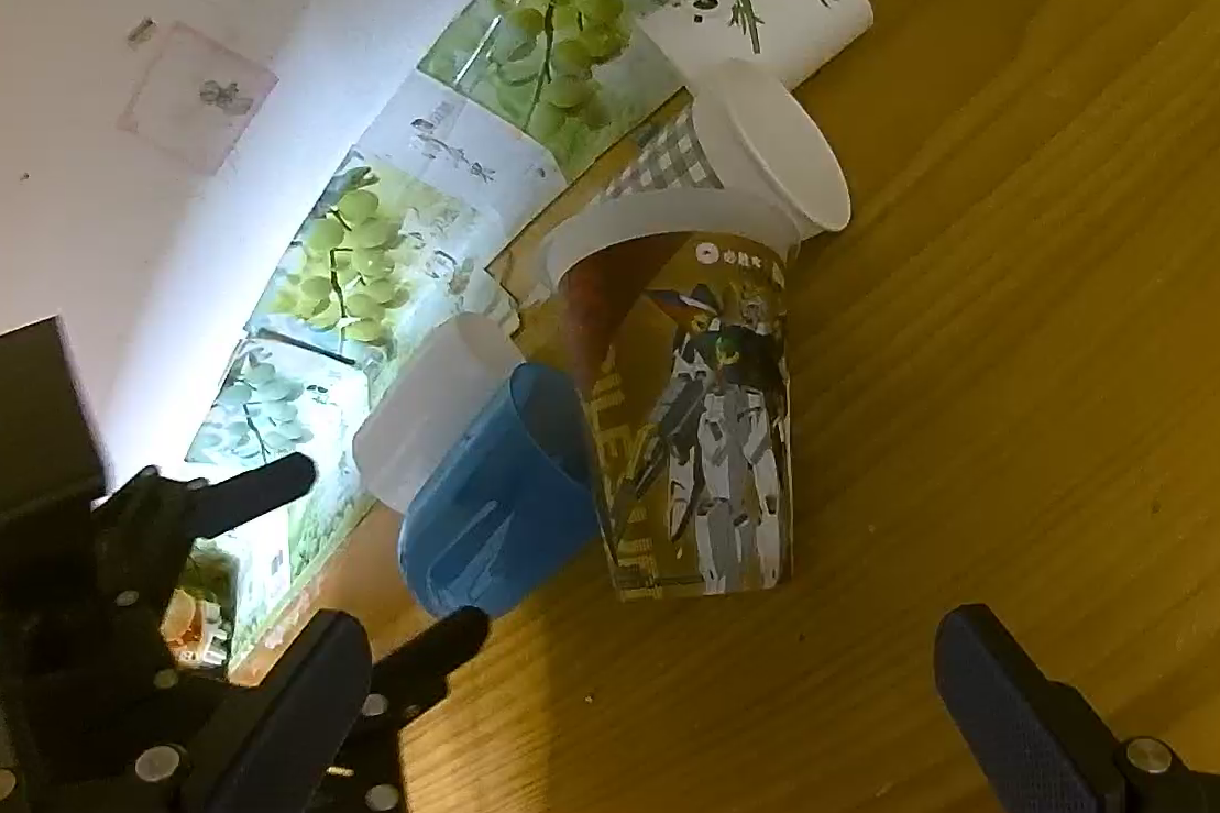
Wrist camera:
- the brown paper cup near (672, 317) span across: 62 millimeters
- longest extent of the brown paper cup near (672, 317): 115 millimeters
- the blue plastic cup near (507, 511) camera depth: 249 millimeters
- distance from camera to the brown paper cup near (672, 317): 189 millimeters
